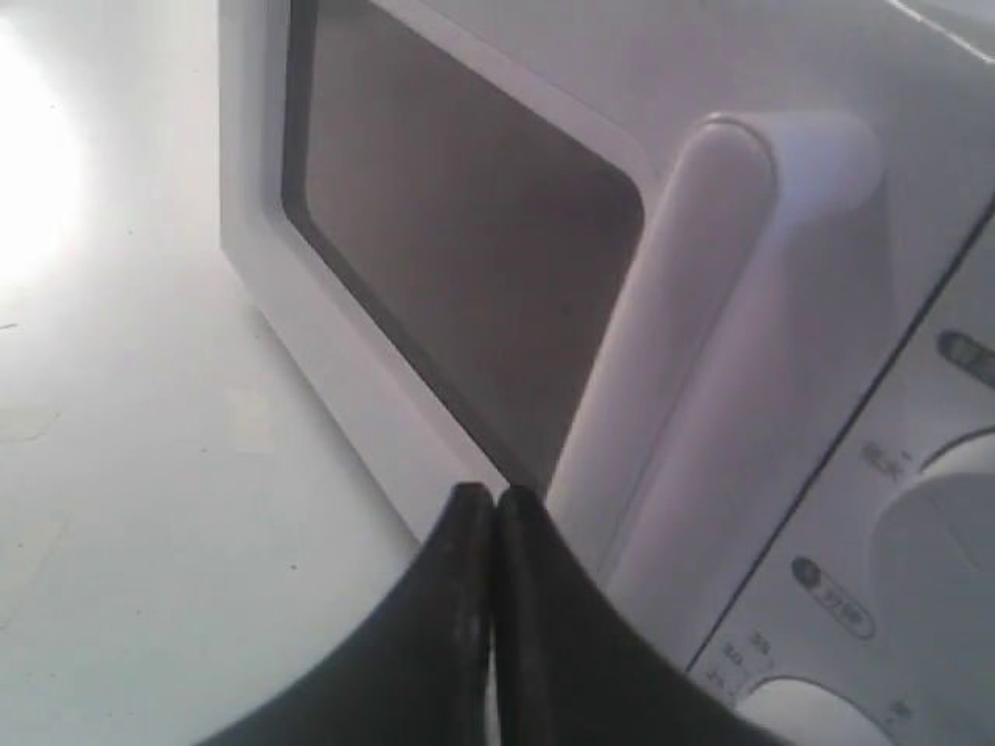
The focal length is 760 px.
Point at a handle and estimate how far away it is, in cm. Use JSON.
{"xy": [700, 311], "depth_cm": 13.1}
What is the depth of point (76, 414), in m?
0.344
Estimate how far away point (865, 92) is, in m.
0.128
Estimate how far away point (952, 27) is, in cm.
11.6
